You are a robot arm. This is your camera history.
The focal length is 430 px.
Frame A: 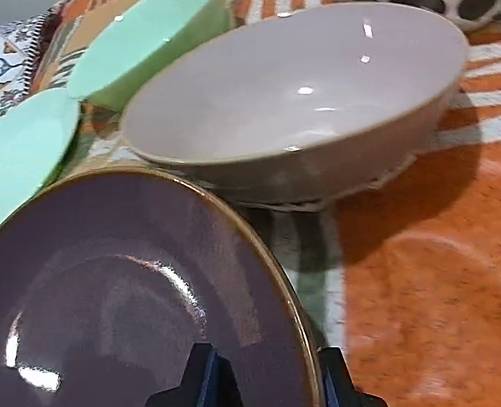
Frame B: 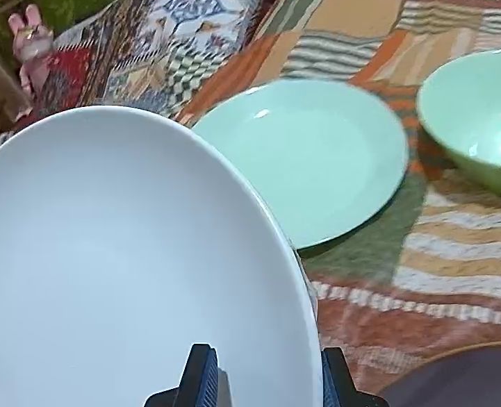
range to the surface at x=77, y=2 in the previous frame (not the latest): 719 mm.
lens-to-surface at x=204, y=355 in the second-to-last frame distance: 105 mm.
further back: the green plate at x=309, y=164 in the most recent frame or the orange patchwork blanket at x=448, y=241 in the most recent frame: The green plate.
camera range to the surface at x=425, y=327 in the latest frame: 201 mm.
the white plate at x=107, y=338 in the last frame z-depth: 141 mm.
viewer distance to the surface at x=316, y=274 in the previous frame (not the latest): 165 mm.
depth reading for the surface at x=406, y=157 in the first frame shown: 150 mm.
